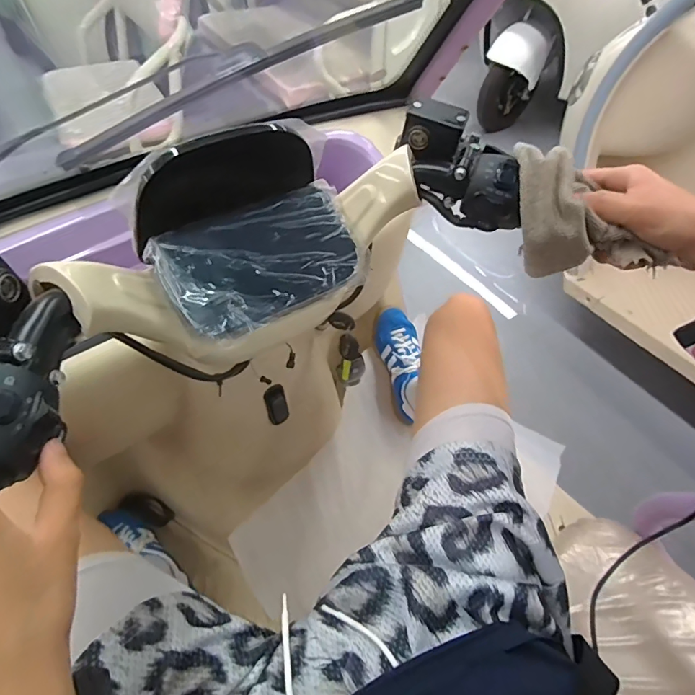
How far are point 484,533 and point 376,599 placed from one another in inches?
4.79

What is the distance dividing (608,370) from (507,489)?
1242 mm

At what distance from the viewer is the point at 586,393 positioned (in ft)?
4.87

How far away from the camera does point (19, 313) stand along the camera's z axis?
296 mm

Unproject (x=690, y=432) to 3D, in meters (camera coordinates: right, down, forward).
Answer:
(1.014, 0.253, 1.361)

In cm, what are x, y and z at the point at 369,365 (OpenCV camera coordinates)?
(4.9, 4.1, 103.2)

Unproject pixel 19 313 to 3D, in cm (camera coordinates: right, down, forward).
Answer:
(-21.0, -2.2, 29.5)

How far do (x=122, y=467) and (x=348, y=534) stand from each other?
0.48 metres

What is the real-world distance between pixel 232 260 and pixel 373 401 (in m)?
0.68

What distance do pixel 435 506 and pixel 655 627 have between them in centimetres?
31.4

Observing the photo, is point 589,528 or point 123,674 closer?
point 123,674

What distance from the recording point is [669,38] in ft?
3.20

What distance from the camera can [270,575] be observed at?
0.74 metres

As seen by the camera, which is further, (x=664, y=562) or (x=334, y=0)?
(x=334, y=0)

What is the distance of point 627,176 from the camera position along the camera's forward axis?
0.39m

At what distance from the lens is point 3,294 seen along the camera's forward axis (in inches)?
11.29

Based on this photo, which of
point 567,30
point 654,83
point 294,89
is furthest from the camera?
point 567,30

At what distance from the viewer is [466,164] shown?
1.320 feet

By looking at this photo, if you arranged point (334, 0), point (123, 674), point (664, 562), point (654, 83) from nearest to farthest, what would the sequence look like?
point (123, 674)
point (664, 562)
point (654, 83)
point (334, 0)

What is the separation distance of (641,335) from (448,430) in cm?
106.7

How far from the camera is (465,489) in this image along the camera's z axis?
18.36 inches

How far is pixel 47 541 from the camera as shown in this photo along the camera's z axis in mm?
230

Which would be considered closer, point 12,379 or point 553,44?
point 12,379
